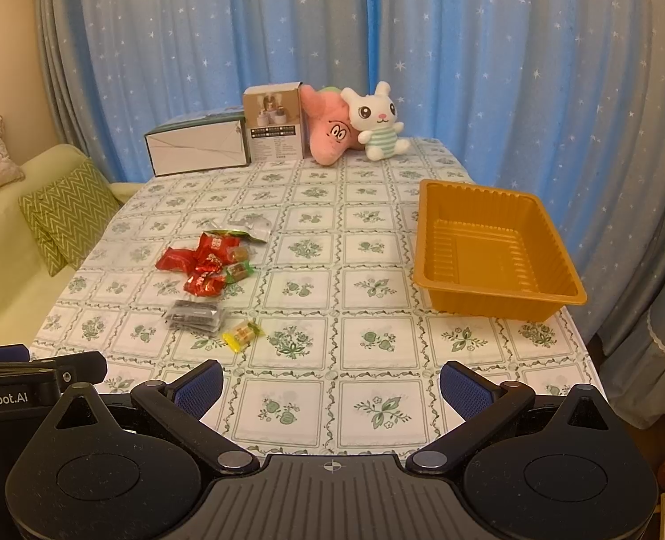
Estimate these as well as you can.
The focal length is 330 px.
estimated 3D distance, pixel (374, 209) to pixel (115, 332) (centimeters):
46
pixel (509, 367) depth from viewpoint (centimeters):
32
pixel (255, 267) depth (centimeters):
48
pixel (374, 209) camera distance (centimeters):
58
